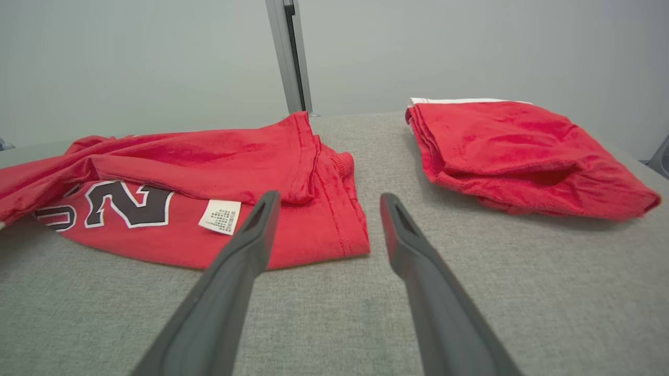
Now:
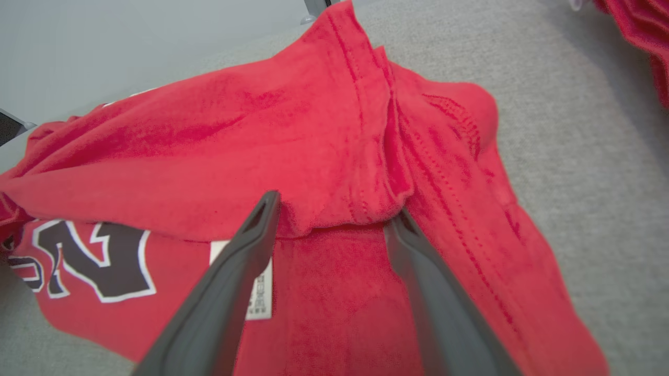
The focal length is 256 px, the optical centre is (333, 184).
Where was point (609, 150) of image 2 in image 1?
[403, 187]
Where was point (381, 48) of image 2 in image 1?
[318, 135]
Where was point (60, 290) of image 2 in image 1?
[99, 221]
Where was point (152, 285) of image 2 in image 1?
[167, 220]
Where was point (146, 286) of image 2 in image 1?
[163, 220]
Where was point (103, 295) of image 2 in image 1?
[131, 224]
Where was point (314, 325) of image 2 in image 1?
hidden
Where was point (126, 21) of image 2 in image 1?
[147, 90]
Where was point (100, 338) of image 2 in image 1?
[118, 249]
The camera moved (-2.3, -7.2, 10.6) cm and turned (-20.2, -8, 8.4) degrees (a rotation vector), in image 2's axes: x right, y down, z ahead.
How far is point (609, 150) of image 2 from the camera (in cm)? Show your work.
Match in image 1: (403, 187)
Lens distortion: too large to triangulate
Depth ~ 9.7 cm
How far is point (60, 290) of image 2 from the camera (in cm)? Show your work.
Match in image 1: (99, 221)
Lens distortion: too large to triangulate
Depth ~ 11.9 cm
